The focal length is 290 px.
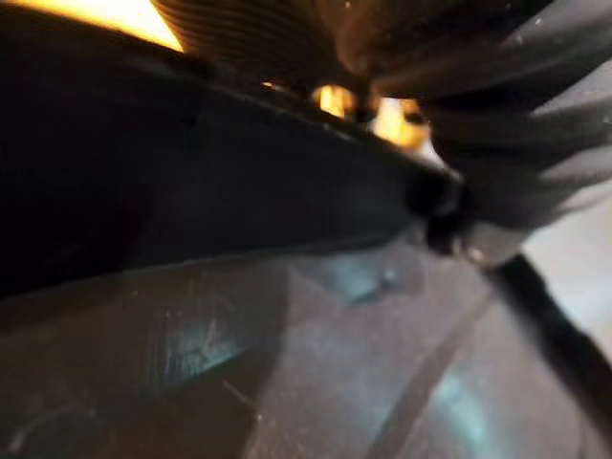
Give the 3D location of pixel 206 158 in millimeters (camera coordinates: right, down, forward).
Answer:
(-15, -11, 41)

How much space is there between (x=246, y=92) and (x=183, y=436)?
0.167 ft

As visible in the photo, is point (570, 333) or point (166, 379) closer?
point (166, 379)

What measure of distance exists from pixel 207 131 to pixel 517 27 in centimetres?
6.0

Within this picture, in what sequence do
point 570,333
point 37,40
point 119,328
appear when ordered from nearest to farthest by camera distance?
point 37,40
point 119,328
point 570,333

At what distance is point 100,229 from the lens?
4.2 centimetres

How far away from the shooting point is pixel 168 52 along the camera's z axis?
30mm

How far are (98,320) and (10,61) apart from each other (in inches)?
1.46

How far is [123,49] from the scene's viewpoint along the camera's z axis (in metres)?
0.027

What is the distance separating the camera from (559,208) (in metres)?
0.067

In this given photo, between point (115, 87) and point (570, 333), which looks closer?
point (115, 87)

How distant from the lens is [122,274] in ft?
0.169

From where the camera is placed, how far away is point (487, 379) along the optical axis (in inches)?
4.74

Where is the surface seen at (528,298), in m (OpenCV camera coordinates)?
(0.111, 0.032, 0.151)

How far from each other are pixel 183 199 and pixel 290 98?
0.071 feet

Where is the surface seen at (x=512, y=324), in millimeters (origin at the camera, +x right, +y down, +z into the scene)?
(91, 40, 135)

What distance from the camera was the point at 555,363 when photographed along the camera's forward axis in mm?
133

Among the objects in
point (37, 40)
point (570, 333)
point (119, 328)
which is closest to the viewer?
point (37, 40)

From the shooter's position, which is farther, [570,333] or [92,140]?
[570,333]

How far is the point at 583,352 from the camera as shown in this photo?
136mm

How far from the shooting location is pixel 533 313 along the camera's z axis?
0.481 ft
